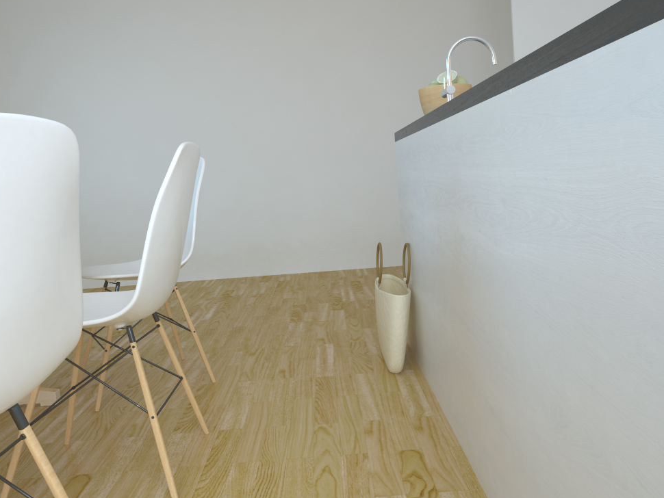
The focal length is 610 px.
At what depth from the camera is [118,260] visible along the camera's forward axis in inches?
195

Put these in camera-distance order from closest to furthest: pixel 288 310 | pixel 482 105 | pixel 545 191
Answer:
pixel 545 191
pixel 482 105
pixel 288 310

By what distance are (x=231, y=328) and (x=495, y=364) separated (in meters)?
2.20

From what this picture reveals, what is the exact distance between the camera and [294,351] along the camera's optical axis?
2777 mm

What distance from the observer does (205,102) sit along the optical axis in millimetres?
4813

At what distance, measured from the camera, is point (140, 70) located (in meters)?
4.77

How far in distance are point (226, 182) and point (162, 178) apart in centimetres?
52

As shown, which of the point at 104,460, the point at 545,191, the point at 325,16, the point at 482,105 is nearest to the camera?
the point at 545,191

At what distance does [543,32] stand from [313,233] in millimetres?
2326

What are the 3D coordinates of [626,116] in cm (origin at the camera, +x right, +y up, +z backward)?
(32, 14, -65)

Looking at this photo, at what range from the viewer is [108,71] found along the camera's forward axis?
4.77m

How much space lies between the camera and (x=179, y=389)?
2373 millimetres

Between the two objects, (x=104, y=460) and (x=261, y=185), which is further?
(x=261, y=185)

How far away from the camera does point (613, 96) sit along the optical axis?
677 mm

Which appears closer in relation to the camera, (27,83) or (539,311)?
(539,311)

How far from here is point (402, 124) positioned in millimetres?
4859

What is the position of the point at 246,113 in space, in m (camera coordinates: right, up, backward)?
(-0.69, 1.09, -4.83)

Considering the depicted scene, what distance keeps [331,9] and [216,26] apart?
0.93 m

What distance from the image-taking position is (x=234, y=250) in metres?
4.96

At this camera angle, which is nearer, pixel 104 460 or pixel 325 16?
pixel 104 460

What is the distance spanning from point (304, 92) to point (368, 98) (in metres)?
0.52

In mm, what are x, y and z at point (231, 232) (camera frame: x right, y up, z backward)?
(-819, 138, -4943)

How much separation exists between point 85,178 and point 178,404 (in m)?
3.22
